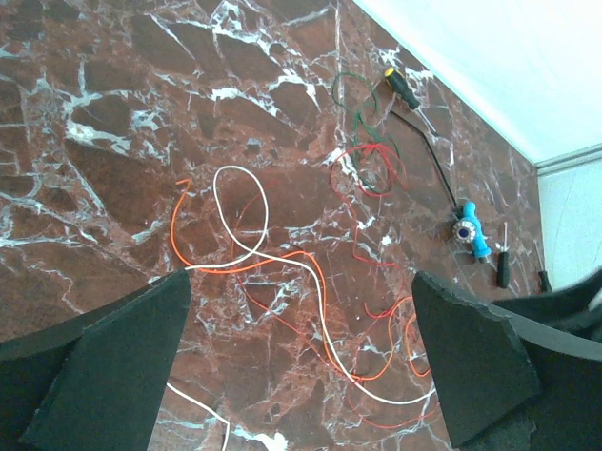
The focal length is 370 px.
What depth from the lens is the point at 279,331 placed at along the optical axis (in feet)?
1.278

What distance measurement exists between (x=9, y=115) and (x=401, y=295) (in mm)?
468

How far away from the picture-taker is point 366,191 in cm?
51.6

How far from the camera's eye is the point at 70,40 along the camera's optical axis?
32.3 cm

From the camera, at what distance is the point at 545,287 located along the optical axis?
791 mm

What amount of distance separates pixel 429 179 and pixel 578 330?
344mm

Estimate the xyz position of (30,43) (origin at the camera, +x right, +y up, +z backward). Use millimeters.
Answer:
(-222, 150, -304)

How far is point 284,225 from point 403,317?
0.222 meters

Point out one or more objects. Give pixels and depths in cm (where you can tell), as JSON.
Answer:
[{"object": "tight red coil", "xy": [366, 169], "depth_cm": 52.6}, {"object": "wires", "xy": [282, 260]}, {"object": "small black screwdriver", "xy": [504, 269], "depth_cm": 68.6}, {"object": "zip tie", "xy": [444, 179]}]

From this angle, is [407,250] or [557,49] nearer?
[407,250]

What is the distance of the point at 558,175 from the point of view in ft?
3.003

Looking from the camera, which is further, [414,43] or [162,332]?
[414,43]

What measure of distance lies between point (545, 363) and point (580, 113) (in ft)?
2.978

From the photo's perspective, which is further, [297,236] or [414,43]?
[414,43]

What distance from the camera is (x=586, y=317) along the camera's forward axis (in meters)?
0.319

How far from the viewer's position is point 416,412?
0.487 meters

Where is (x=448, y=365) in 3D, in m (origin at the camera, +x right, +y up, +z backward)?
(0.045, -0.043, -0.112)

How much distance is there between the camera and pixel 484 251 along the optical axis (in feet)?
2.074
